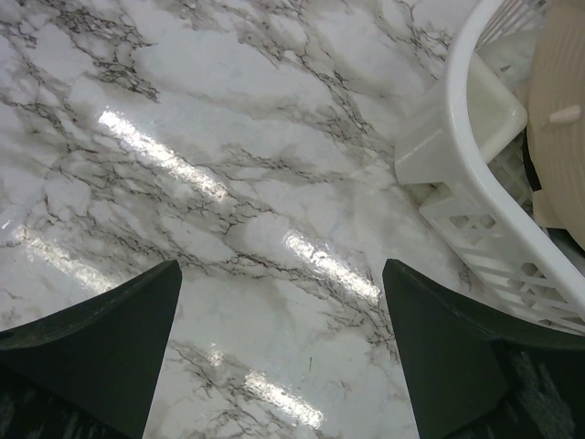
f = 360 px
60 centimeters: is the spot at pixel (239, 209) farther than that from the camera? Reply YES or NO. NO
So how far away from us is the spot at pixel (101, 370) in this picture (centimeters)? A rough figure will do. It's roughly 9 centimeters from the lens.
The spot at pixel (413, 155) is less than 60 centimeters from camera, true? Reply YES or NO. YES
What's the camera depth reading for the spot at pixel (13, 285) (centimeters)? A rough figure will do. The spot at pixel (13, 285) sits about 32 centimeters away.
